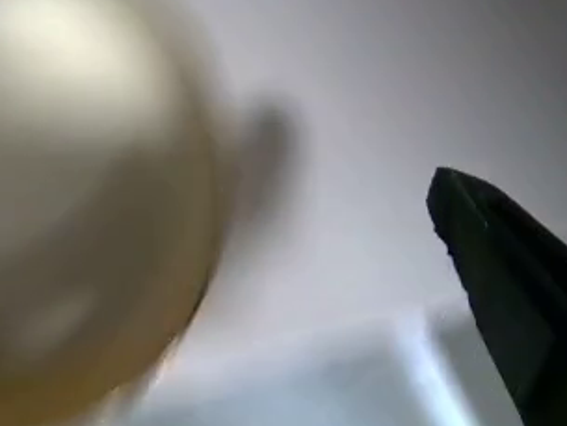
the spot at pixel (x=439, y=131) distance from viewpoint: 19.7 cm
the pale shelf at (x=408, y=15) range from camera: 19.5 cm
camera-to-spot at pixel (x=562, y=53) distance: 20.1 cm
depth at the spot at pixel (x=540, y=172): 20.2 cm
the spot at pixel (x=460, y=26) depth (from camera): 19.6 cm
range to the spot at pixel (x=534, y=69): 19.9 cm
